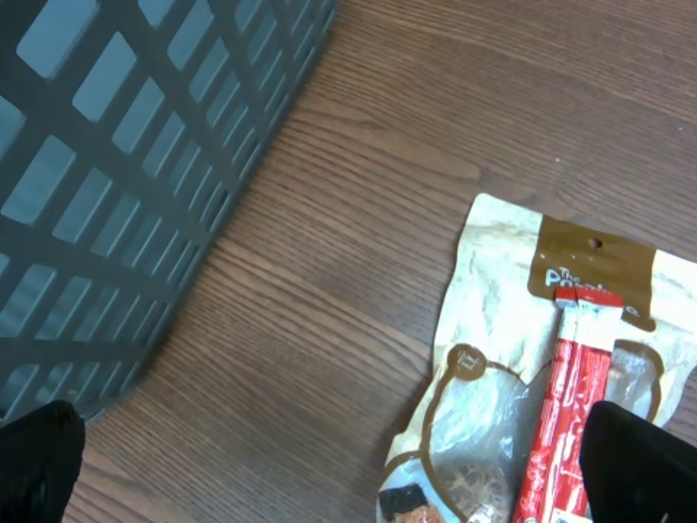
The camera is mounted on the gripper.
Gripper needs to go left or right to reach the red stick packet? Answer in a sentence.
With the gripper as reference, the red stick packet sits to the right.
Tell me whether the red stick packet is above or below the gripper axis in the wrist view, and how far. Answer in a sentence.
The vertical component of the red stick packet's offset from the gripper axis, in the wrist image, is 134 mm down.
How far forward must the end effector still travel before its fingertips come level with the snack bag at x=527, y=253? Answer in a sentence.
Along where the gripper points, the separation between its tips and the snack bag at x=527, y=253 is 195 mm.
gripper has to go right for the snack bag at x=527, y=253?
Yes.
What's the remaining forward stroke to the red stick packet? Answer in a sentence.
The forward distance from the fingertips along the tool axis to the red stick packet is 88 mm.
